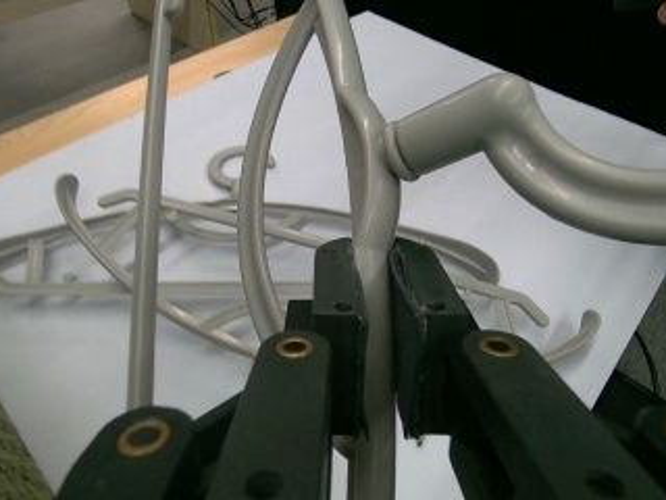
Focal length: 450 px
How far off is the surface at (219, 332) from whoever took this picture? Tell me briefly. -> Approximately 0.32 metres.
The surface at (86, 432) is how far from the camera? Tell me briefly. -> About 0.28 metres from the camera.
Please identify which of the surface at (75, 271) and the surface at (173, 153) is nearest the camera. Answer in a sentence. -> The closer one is the surface at (75, 271).
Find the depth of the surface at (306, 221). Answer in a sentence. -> It's about 0.40 metres away.
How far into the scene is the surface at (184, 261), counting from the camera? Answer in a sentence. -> I'd estimate 0.36 metres.
